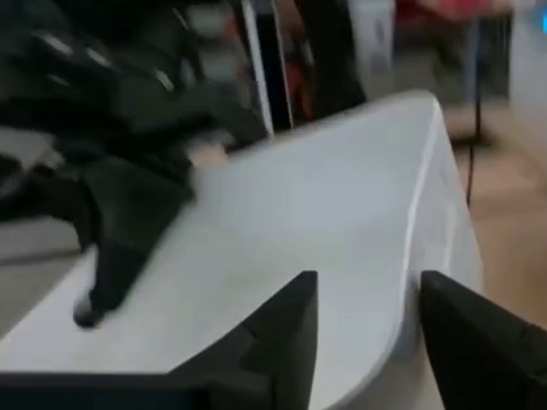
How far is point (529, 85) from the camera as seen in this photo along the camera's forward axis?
1.534ft

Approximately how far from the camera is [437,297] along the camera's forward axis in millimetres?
87

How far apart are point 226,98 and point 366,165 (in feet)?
0.277

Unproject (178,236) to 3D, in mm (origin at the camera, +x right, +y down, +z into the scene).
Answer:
(-56, 20, 265)

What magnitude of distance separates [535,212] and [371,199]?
44.6cm

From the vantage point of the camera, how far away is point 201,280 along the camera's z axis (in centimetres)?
25.7

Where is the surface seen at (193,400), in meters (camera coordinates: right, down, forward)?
(-0.007, 0.016, 0.036)

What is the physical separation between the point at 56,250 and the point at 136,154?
213.6cm

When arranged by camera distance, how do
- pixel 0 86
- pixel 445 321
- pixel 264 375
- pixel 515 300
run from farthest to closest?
pixel 515 300, pixel 0 86, pixel 445 321, pixel 264 375

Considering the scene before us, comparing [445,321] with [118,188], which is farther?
[118,188]

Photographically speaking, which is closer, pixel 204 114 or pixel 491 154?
pixel 204 114

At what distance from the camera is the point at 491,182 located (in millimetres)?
633

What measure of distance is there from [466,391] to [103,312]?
0.198 m

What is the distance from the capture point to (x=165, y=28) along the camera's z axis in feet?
0.894

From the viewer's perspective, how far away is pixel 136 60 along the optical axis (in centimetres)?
25.4

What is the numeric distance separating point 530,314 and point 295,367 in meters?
0.448

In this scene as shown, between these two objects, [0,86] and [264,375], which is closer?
[264,375]

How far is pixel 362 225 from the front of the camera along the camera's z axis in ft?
0.798

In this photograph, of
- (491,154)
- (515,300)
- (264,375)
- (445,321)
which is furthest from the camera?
(491,154)

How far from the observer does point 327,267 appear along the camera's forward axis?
0.789 ft

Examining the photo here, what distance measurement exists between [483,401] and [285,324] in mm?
36

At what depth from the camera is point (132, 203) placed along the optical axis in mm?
239

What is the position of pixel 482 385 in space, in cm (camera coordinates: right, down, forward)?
(3.5, 3.1, 6.7)
